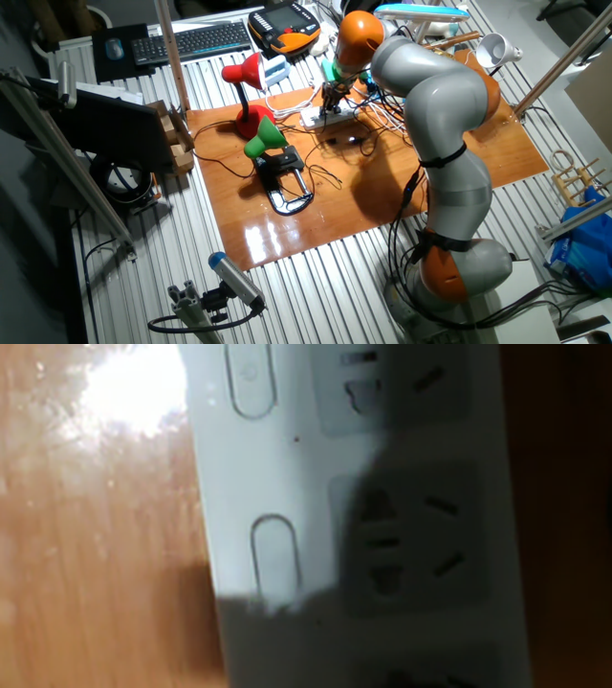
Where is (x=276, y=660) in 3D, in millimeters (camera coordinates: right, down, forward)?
(-7, 33, 227)

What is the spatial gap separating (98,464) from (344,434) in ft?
0.222

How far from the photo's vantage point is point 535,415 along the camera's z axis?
254 millimetres

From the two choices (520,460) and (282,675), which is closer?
(282,675)

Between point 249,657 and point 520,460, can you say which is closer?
point 249,657

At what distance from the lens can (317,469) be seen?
22.0cm

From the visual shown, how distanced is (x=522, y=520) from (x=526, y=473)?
0.012 meters

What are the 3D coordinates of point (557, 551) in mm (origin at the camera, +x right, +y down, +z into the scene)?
(64, 9, 261)

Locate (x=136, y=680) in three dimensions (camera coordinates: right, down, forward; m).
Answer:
(-0.044, 0.043, 0.259)

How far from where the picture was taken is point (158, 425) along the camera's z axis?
248 millimetres

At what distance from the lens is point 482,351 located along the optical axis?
21.8cm

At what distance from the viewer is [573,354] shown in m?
0.252

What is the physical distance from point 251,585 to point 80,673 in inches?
2.48

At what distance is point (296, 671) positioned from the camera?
228mm

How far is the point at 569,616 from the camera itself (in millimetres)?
264

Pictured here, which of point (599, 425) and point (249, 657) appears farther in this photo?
point (599, 425)

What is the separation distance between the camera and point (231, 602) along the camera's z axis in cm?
22.4

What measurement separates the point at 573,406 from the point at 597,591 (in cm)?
4.8

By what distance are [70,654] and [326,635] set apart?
2.86 inches

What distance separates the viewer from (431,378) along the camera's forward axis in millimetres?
218

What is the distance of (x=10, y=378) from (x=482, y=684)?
13.5 cm
